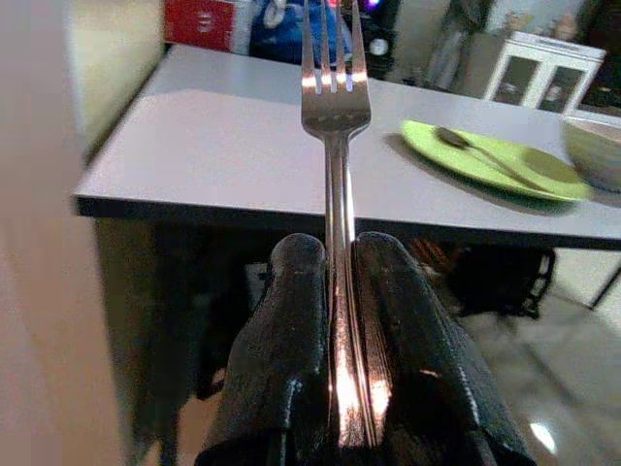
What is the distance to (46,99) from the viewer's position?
374 millimetres

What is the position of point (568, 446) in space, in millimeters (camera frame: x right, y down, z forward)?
(641, 539, 984)

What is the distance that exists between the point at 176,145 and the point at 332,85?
0.865 feet

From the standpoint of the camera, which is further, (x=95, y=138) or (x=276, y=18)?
(x=276, y=18)

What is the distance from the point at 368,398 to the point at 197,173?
286 mm

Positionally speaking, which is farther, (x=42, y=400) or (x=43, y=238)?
(x=42, y=400)

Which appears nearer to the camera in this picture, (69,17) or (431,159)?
(69,17)

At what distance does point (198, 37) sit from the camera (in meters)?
0.894

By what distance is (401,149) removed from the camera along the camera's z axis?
0.486 m

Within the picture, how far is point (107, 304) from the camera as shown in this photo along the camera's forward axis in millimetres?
536

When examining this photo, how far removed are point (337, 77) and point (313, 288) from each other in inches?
3.53

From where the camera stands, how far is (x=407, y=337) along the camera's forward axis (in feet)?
0.203

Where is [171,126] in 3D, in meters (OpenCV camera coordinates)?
(-0.141, -0.104, 0.399)

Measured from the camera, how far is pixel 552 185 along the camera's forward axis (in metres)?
0.463

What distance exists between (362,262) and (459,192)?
35.4cm

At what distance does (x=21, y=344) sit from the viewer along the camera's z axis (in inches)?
21.71

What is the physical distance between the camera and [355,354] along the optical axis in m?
0.076
